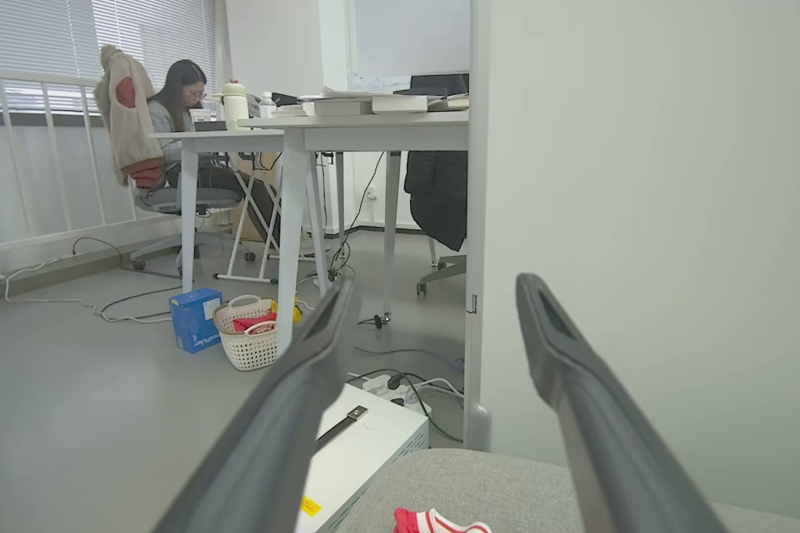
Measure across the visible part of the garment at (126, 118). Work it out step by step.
Real size ≈ 66.5 cm
Edge pixels: (118, 48), (135, 184)
Size in the image = √((135 − 118)² + (184 − 48)²) = 137 px
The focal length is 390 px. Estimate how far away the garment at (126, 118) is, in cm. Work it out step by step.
Distance = focal length × real size / size in the image = 390 × 66.5 / 137 = 189.3 cm
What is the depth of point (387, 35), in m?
2.697
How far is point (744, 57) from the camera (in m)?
0.415
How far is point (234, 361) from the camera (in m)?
1.294
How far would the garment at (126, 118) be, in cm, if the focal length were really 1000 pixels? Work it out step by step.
Distance = focal length × real size / size in the image = 1000 × 66.5 / 137 = 485.4 cm
